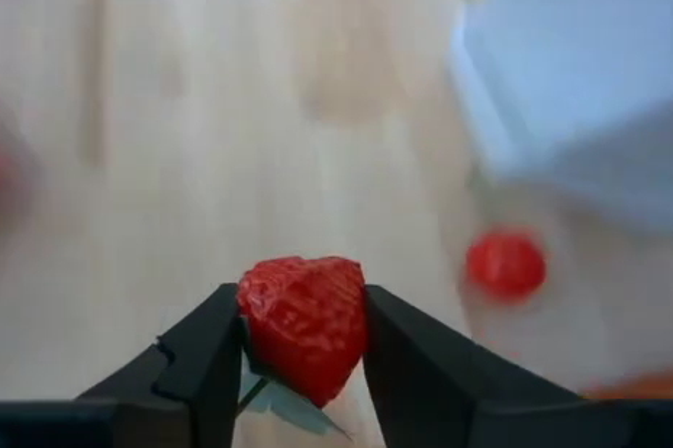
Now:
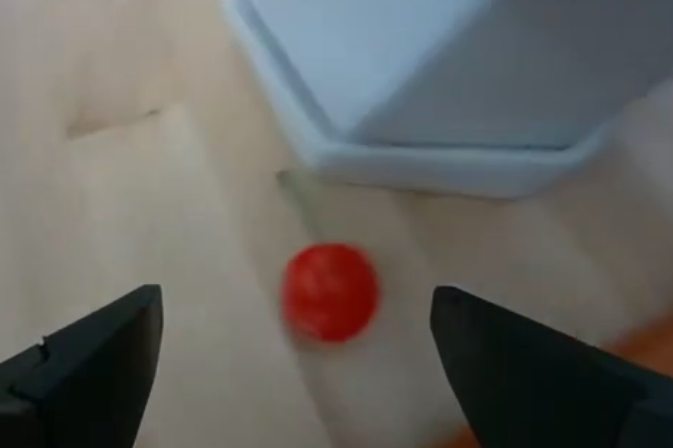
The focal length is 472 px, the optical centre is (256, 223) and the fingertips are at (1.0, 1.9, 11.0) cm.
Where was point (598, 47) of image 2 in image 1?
out of view
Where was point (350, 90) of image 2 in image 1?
[561, 121]
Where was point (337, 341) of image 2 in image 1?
[506, 305]
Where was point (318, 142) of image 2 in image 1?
[516, 154]
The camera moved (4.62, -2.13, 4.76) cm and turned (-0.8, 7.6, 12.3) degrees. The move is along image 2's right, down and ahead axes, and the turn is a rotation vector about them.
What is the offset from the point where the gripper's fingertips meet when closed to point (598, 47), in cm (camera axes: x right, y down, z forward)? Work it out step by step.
Match in image 1: out of view, so can't triangulate
Depth by eye ~ 9.2 cm
Right of the camera = (x - centre x) * depth / focal length = (598 - 256) * 9.2 / 472 = 6.7 cm
Down from the camera = (y - centre y) * depth / focal length = (47 - 223) * 9.2 / 472 = -3.4 cm
Offset = (right, down, depth) - fingertips = (6.7, -3.4, 9.2) - (1.0, 1.9, 11.0) = (5.7, -5.3, -1.8) cm
Between the fingers? no
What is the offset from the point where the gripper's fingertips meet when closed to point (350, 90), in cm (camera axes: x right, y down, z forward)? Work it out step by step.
Match in image 1: (561, 121)
Lens distortion: small
Without the rotation = (561, 121) rotated by (0.8, -7.6, -12.3) degrees = (454, 69)
Disparity in x = 454 - 350 = 104 px
Pixels from centre = 454 - 256 = 198 px
Depth = (focal length * move right - pixels from centre * move ahead) / disparity = (472 * 4.62 - 198 * 4.76) / 104 = (2180.64 - 942.48) / 104 = 1238.16 / 104 = 11.9 cm
Right of the camera = (x - centre x) * depth / focal length = (350 - 256) * 11.9 / 472 = 2.4 cm
Down from the camera = (y - centre y) * depth / focal length = (90 - 223) * 11.9 / 472 = -3.4 cm
Offset = (right, down, depth) - fingertips = (2.4, -3.4, 11.9) - (1.0, 1.9, 11.0) = (1.4, -5.3, 0.9) cm
Between the fingers? no
